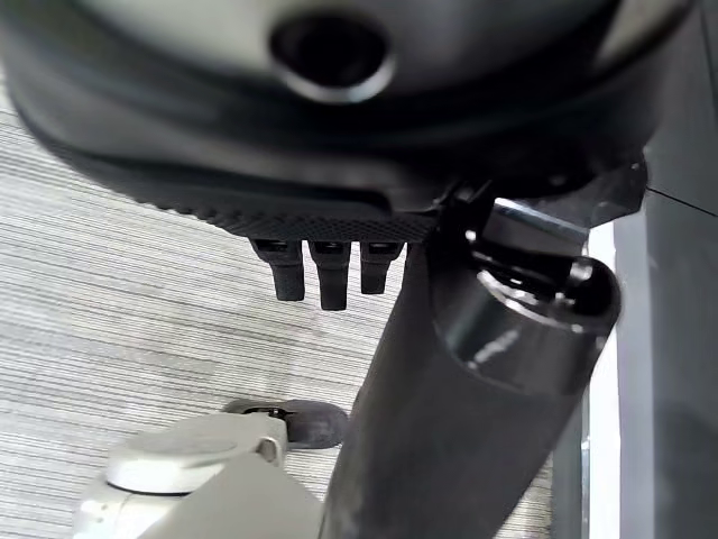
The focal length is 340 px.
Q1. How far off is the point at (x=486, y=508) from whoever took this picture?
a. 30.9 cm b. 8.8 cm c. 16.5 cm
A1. b.

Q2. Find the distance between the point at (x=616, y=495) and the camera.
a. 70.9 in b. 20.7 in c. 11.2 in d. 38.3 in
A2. b.

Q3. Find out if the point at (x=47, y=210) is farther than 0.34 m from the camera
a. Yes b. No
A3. a.

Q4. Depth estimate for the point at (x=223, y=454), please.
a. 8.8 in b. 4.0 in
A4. a.

